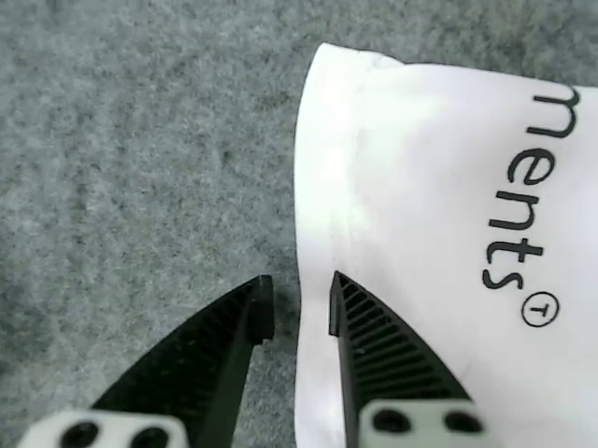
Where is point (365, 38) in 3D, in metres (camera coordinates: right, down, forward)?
(0.024, -0.054, 0.128)

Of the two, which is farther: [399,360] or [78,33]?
[78,33]

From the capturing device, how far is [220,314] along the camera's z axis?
4.27 inches

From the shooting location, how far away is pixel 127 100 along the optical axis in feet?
0.43

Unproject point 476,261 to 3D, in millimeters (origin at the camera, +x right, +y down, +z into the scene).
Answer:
(56, 13, 127)

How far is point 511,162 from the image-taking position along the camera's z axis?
0.12 meters

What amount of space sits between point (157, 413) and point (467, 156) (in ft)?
0.34

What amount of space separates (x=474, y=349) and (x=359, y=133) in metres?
0.07

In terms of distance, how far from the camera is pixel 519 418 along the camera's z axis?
130 mm

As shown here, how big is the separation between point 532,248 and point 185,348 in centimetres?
10.2

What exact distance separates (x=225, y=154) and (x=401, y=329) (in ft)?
0.23

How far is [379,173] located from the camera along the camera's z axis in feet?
0.41

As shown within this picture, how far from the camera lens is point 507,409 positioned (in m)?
0.13

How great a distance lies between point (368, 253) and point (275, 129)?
4.7cm

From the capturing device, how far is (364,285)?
0.13 m

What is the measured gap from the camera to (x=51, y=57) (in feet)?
0.42

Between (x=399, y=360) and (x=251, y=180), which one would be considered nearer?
(x=399, y=360)

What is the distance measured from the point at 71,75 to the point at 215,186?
0.06m

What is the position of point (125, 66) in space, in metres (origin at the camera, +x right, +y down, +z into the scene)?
(-0.049, -0.046, 0.129)

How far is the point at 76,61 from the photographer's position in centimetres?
12.9

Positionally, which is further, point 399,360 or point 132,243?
point 132,243
